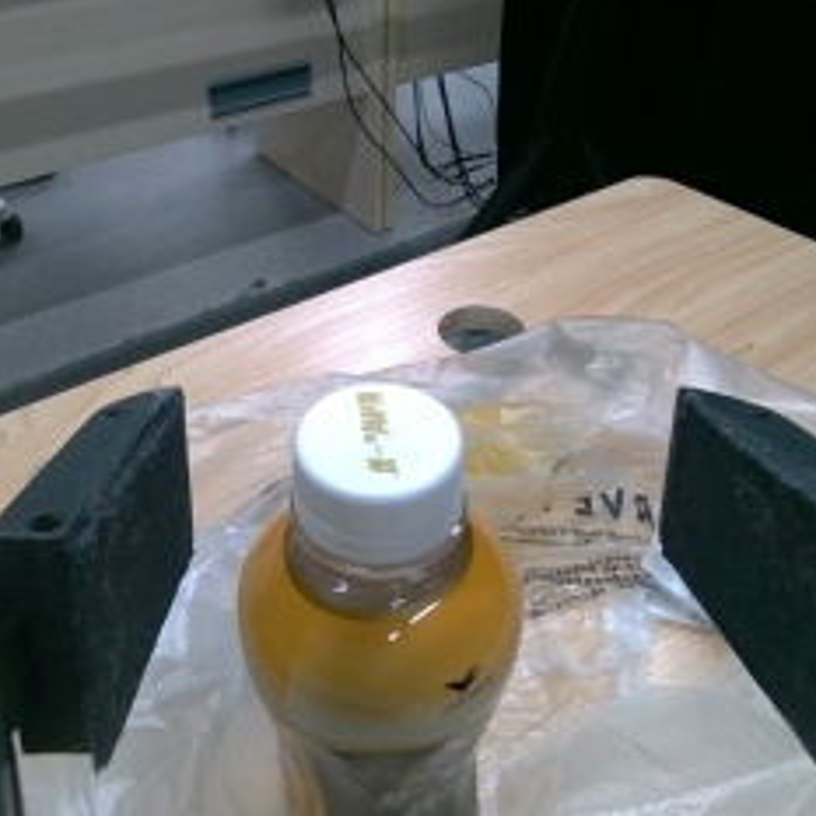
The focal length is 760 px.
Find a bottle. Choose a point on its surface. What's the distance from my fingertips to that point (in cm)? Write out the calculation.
Where the fingertips would meet: at (412, 446), depth ≈ 11.4 cm
Bottle: at (379, 642), depth ≈ 13.5 cm
Ahead = object depth − fingertip depth = 13.5 − 11.4 = 2.1 cm
Right of the fingertips ≈ -0.4 cm
Down from the fingertips ≈ 3.6 cm
Straight-line distance = √(ahead² + right² + down²) = √(2.1² + (-0.4)² + 3.6²) = 4.2 cm
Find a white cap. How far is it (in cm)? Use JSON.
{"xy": [379, 460], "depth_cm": 12.6}
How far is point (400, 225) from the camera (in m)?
1.769
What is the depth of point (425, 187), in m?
1.800
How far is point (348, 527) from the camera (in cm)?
12.5
